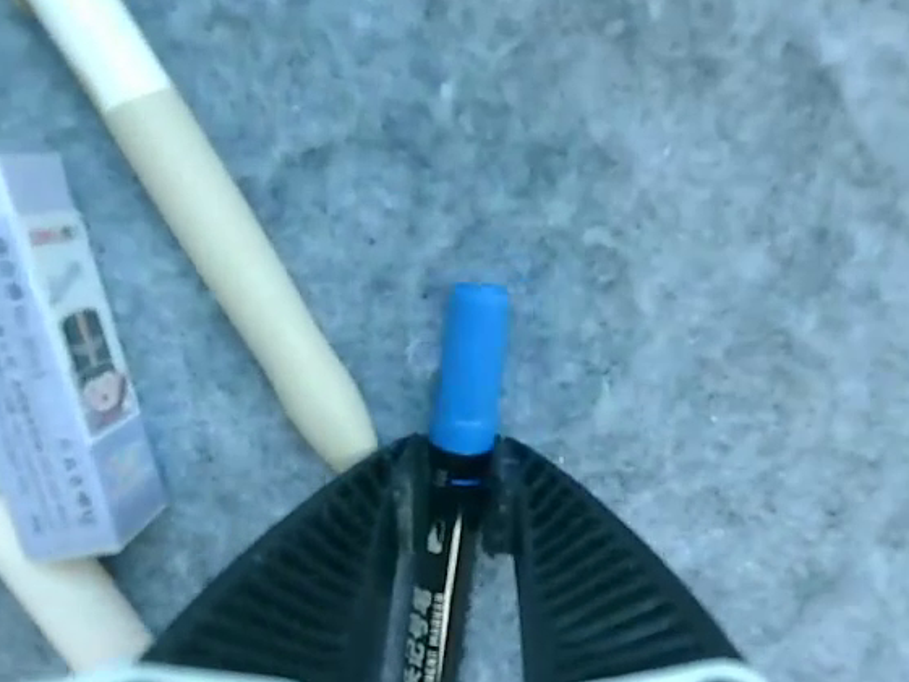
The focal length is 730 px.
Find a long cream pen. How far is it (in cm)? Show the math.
Location: (208, 208)
Opposite edges: (157, 205), (223, 163)
Size in pixels = √((223 − 157)² + (205 − 163)²) = 78 px
True size ≈ 1.1 cm
Depth = focal length × true size / size in pixels = 730 × 1.1 / 78 = 10.3 cm
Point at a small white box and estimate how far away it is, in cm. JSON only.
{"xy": [60, 378], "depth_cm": 10.3}
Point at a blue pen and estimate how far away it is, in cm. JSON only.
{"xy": [469, 358], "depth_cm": 10.9}
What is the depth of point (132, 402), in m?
0.116
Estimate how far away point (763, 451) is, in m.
0.117
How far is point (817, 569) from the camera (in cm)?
12.2
